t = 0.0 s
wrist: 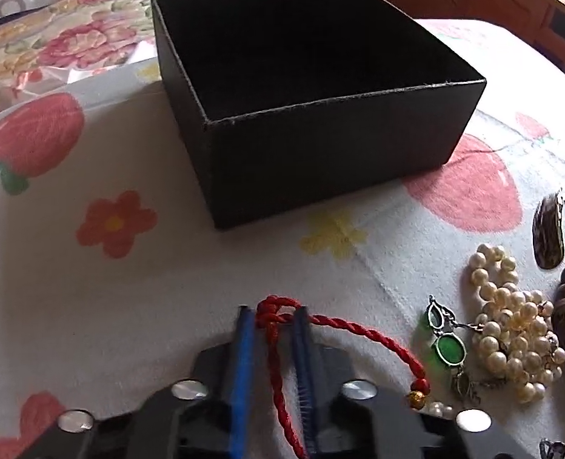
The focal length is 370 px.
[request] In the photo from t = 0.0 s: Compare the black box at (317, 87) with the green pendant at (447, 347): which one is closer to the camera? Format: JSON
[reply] {"result": "green pendant"}
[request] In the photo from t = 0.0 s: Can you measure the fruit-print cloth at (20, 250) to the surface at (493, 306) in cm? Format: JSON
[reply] {"result_cm": 20}
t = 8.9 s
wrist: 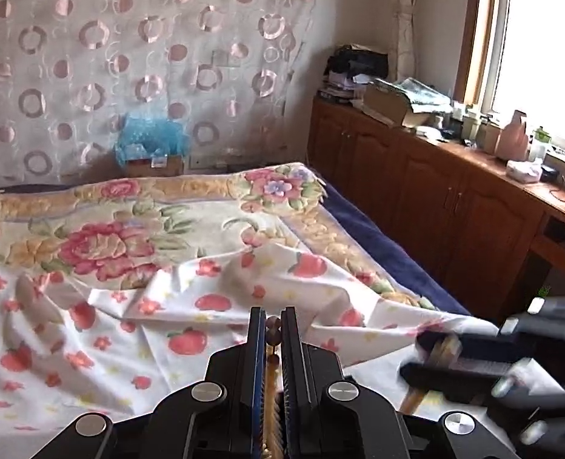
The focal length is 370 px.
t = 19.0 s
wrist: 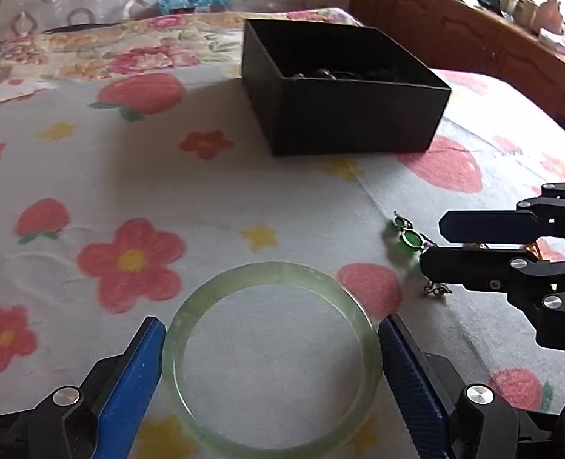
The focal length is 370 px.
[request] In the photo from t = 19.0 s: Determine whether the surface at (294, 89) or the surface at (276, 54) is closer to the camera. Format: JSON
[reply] {"result": "surface at (294, 89)"}
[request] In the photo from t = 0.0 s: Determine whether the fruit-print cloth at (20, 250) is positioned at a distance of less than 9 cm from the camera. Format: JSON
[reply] {"result": false}
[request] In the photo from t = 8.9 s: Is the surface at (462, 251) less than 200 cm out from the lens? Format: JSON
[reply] {"result": true}
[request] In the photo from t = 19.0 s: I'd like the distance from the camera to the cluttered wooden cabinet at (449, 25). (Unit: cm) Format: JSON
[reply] {"result_cm": 140}
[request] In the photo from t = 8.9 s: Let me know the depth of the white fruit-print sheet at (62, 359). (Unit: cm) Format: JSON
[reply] {"result_cm": 54}
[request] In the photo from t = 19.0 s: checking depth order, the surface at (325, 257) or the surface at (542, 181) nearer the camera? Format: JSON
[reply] {"result": "surface at (325, 257)"}
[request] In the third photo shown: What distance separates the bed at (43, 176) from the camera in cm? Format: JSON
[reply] {"result_cm": 20}
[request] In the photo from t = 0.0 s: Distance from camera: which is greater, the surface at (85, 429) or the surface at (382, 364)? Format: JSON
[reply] {"result": "surface at (382, 364)"}
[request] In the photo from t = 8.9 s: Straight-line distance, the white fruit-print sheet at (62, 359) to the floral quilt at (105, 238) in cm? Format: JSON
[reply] {"result_cm": 49}
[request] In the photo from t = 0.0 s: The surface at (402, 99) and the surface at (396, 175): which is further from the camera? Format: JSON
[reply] {"result": "surface at (396, 175)"}
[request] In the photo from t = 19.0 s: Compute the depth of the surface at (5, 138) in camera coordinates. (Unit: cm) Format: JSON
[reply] {"result_cm": 23}
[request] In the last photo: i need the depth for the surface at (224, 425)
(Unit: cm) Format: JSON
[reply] {"result_cm": 13}
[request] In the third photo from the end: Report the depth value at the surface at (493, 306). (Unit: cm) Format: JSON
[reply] {"result_cm": 13}
